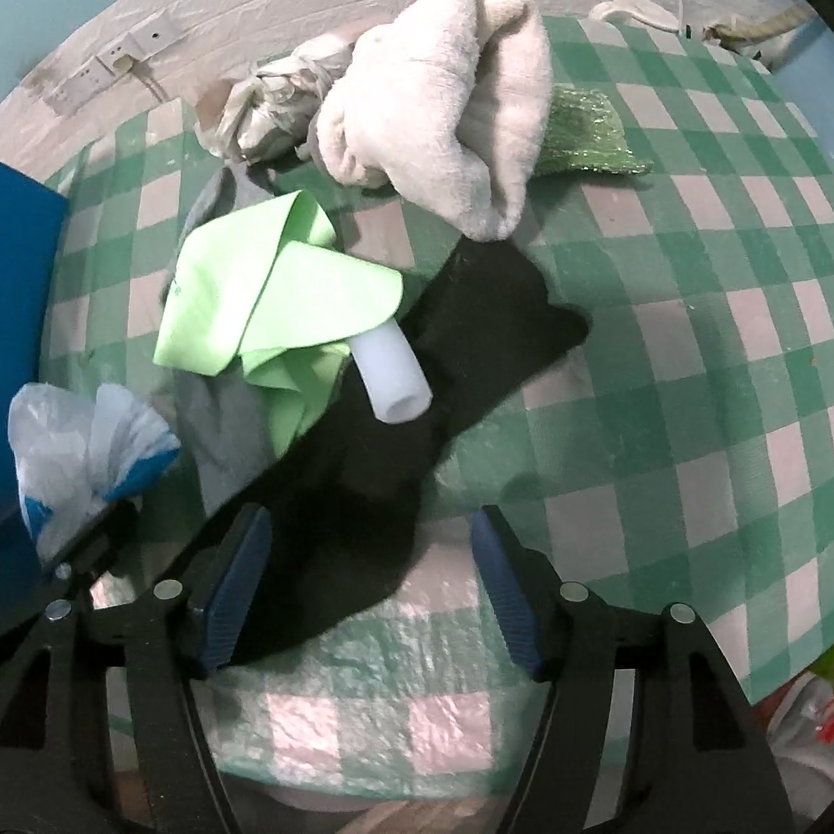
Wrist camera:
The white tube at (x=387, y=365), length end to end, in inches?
1.3
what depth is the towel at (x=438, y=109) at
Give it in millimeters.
87
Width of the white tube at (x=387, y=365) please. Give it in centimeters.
1.9
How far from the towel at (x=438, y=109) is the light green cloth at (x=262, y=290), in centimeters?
9.0
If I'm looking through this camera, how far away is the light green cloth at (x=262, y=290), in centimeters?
14.3
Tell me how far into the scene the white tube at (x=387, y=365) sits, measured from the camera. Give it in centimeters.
12.9
